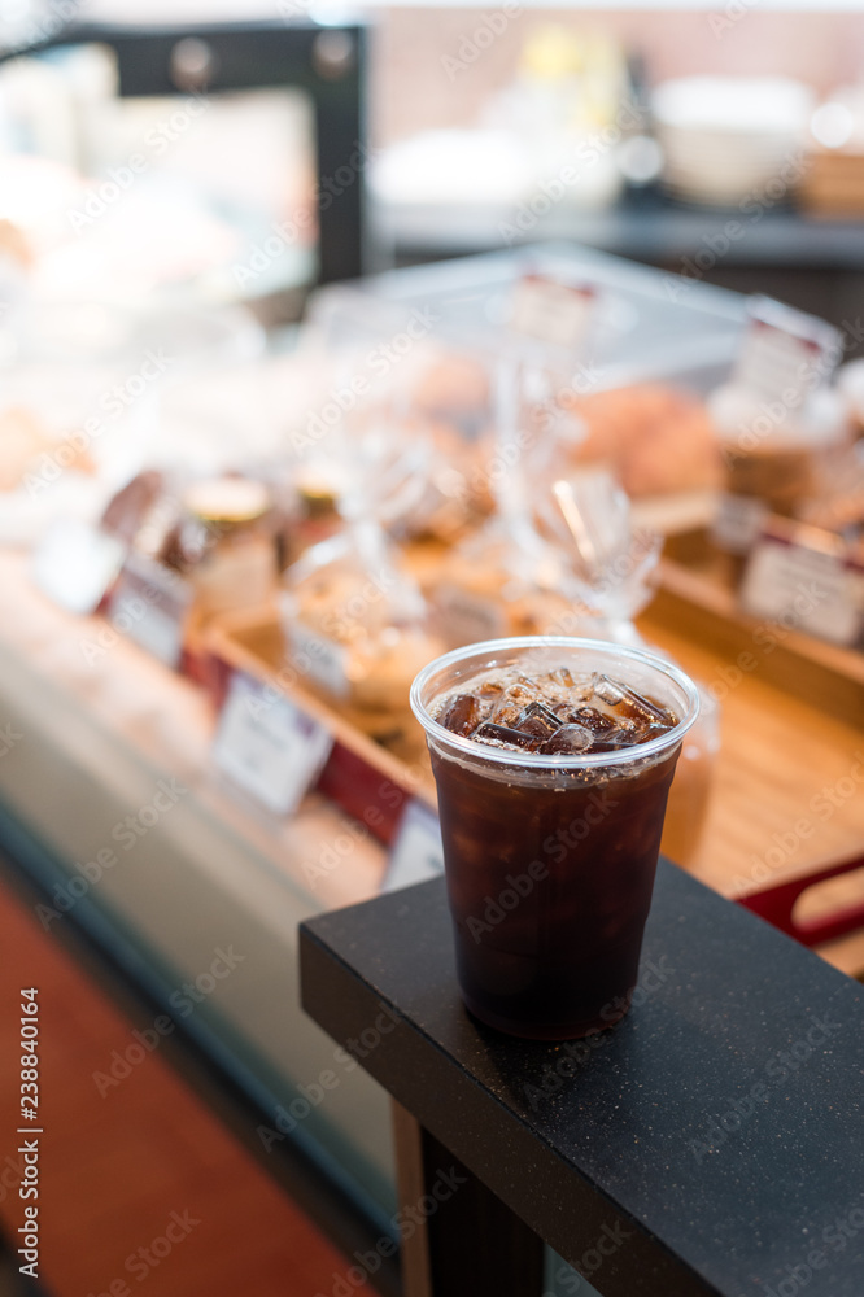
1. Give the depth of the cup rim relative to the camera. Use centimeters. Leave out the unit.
62.8
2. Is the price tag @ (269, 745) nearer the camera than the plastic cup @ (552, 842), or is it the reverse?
plastic cup
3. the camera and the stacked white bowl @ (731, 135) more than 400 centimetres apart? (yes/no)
no
